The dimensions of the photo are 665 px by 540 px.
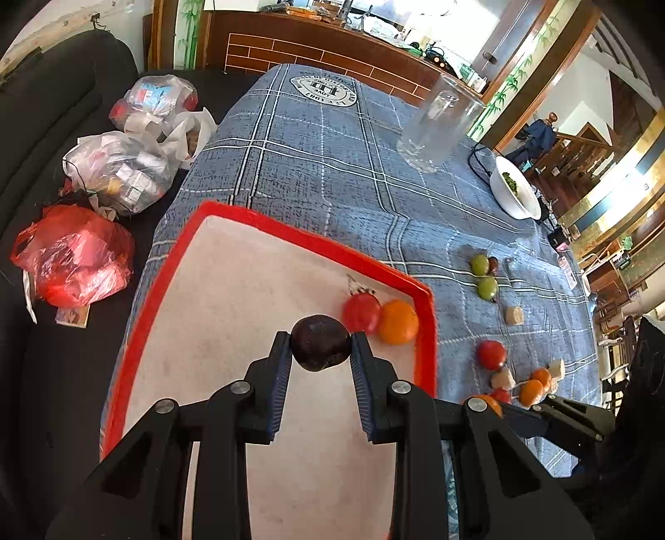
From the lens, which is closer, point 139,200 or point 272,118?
point 272,118

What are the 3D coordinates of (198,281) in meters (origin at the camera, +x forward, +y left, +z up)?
(0.161, 0.082, -0.006)

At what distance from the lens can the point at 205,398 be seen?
0.446ft

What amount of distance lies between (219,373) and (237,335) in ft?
0.094

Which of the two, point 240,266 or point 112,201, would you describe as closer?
point 240,266

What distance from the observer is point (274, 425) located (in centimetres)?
7.0

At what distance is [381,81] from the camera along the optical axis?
77.4 cm

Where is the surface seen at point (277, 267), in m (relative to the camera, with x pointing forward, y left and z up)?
(0.190, 0.031, 0.004)

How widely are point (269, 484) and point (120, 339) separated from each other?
0.457m

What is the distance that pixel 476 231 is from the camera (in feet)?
1.075

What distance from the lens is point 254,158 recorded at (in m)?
0.245

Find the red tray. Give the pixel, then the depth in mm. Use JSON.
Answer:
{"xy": [424, 291], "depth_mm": 208}

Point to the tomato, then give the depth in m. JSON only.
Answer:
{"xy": [360, 312], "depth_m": 0.178}

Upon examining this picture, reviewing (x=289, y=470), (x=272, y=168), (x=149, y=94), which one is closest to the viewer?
(x=289, y=470)

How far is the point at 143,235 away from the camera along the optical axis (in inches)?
19.35

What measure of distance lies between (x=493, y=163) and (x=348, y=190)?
495 mm

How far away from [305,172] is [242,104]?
171mm

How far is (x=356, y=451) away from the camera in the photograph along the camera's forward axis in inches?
6.02

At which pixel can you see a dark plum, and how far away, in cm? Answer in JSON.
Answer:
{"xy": [320, 343], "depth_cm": 11.0}

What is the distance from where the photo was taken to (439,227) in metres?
0.259
